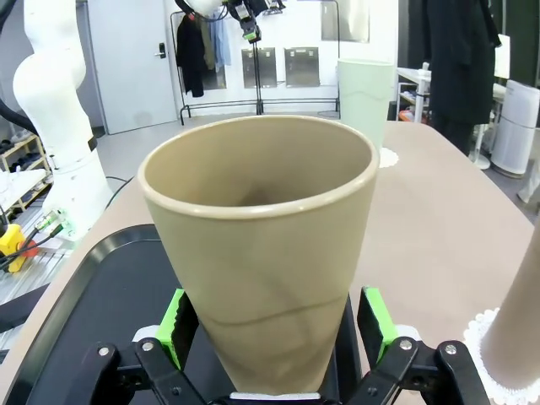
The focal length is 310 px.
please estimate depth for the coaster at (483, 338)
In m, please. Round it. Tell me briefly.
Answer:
The camera is 0.2 m from the coaster at (483, 338).
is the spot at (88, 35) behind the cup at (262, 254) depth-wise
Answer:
Yes.
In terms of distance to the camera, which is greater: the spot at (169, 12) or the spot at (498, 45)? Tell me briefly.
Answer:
My answer is the spot at (169, 12).
